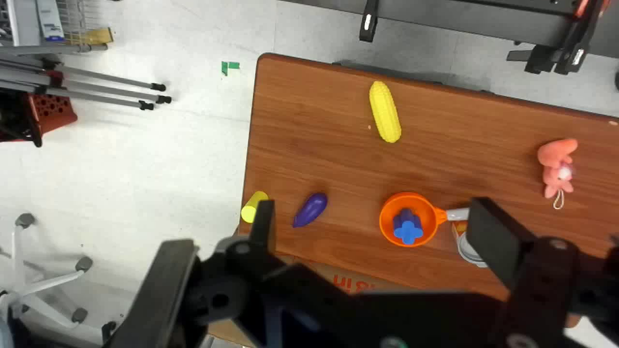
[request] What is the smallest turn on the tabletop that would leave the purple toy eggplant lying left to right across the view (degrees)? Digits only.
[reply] 51
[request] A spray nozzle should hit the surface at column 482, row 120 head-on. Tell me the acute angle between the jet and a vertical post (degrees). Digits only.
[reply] 0
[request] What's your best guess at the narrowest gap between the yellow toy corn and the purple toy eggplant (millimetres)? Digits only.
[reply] 138
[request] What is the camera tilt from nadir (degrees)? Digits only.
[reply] 24
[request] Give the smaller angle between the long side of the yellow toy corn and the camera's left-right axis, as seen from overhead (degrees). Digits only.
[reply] 68
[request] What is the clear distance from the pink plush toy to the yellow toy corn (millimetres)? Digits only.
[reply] 195
